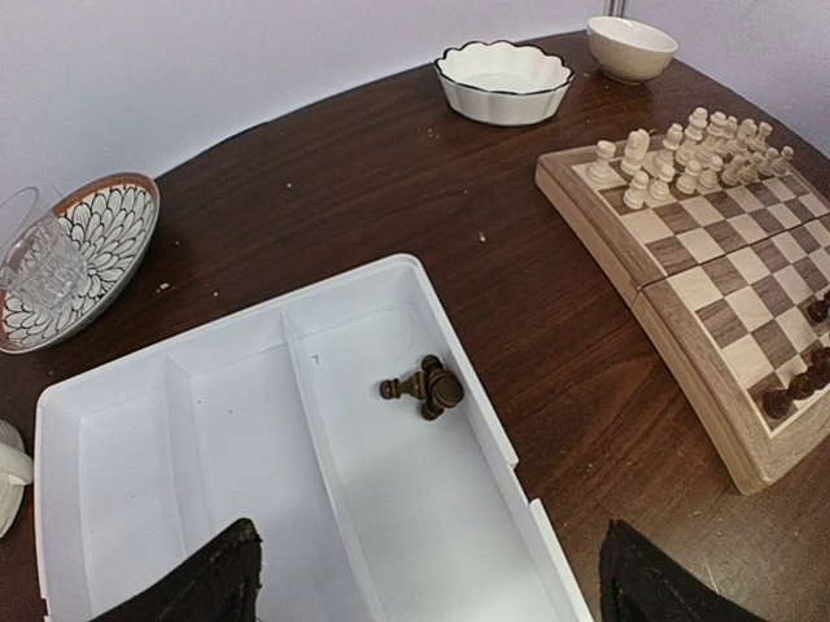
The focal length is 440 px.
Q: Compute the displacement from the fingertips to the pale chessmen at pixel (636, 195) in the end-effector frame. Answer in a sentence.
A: That's 14.8 cm to the right, 5.6 cm up and 23.5 cm forward.
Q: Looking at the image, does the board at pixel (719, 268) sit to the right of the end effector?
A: yes
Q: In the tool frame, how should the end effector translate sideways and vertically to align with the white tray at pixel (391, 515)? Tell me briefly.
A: It's 2.0 cm to the left and 8.7 cm down.
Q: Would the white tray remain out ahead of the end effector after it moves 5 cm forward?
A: yes
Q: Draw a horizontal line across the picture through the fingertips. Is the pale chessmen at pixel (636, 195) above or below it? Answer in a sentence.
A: In the picture, the pale chessmen at pixel (636, 195) is above the fingertips.
